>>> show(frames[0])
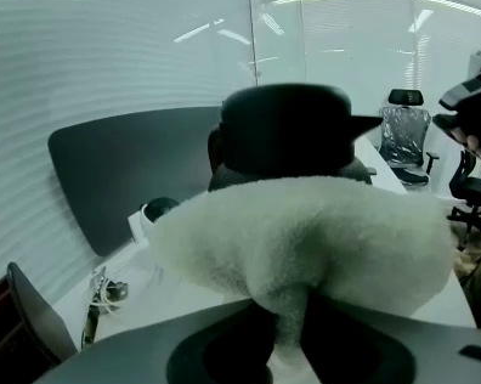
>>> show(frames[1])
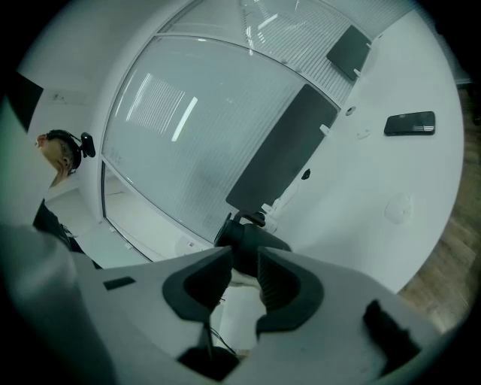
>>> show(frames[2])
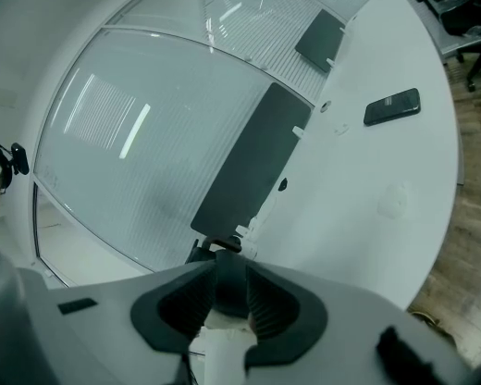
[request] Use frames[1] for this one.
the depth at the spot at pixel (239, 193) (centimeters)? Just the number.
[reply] 61.9
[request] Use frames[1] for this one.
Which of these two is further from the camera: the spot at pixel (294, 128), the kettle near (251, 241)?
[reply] spot at pixel (294, 128)
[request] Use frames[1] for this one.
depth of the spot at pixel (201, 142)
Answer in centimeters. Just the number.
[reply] 58.7
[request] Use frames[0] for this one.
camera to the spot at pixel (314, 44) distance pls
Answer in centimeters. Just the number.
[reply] 152.5
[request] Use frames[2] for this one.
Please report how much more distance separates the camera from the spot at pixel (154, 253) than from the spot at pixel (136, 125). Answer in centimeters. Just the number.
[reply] 9.7
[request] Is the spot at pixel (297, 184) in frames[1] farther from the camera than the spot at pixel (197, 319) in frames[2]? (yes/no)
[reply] yes
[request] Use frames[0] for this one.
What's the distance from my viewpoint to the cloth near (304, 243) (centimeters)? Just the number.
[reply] 7.5
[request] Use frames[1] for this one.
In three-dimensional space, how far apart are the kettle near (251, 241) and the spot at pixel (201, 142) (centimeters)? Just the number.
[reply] 57.9
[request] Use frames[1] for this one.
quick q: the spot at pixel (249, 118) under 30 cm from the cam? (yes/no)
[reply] no
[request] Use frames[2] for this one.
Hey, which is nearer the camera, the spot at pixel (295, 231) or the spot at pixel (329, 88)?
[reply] spot at pixel (295, 231)
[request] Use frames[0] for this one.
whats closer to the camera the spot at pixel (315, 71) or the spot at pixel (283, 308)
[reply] spot at pixel (283, 308)
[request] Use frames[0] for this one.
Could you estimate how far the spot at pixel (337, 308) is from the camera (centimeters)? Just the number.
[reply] 6.1
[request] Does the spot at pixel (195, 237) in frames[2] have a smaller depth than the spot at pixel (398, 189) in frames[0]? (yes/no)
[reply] no
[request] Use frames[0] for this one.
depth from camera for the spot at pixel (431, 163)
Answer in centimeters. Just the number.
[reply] 105.9
